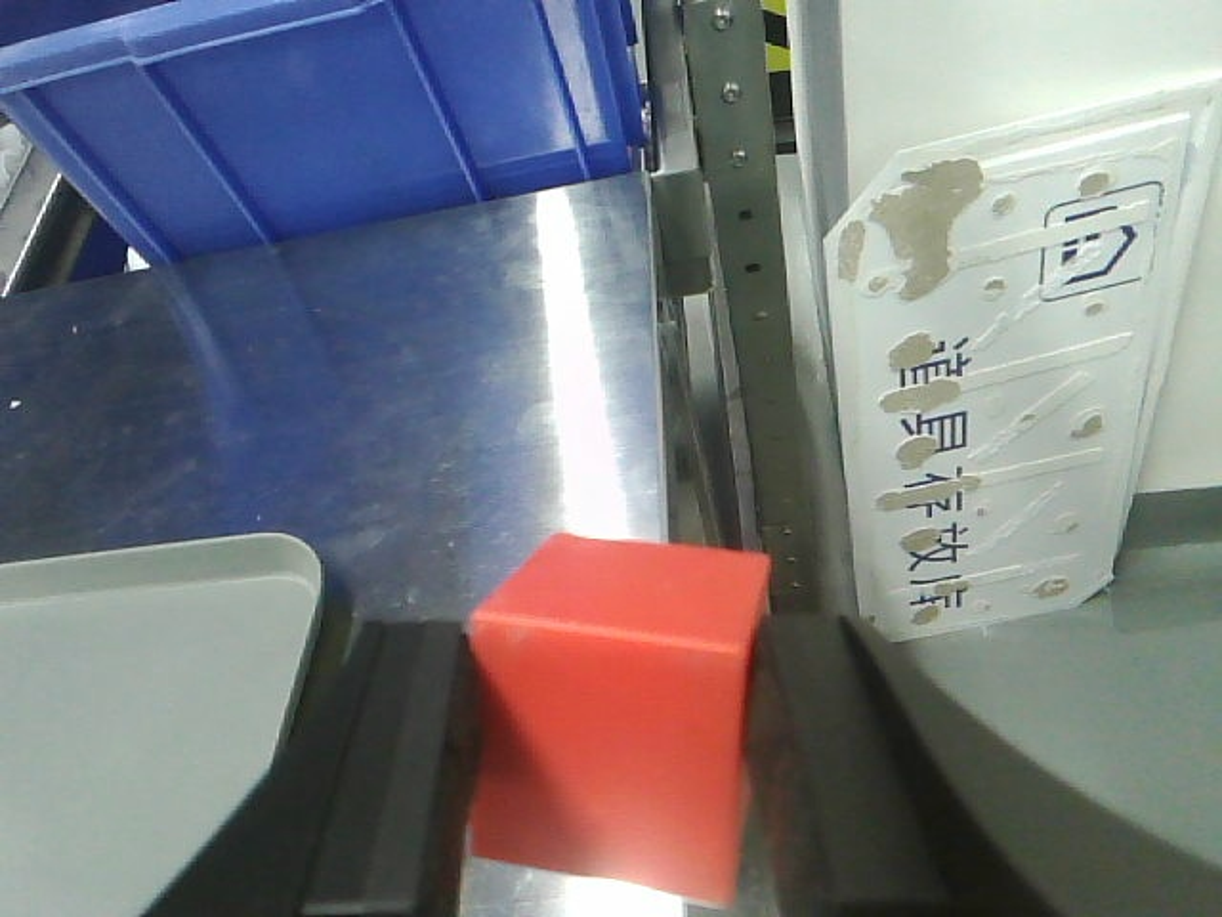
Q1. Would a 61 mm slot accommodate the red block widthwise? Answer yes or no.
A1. yes

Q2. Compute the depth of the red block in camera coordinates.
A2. ~110 mm

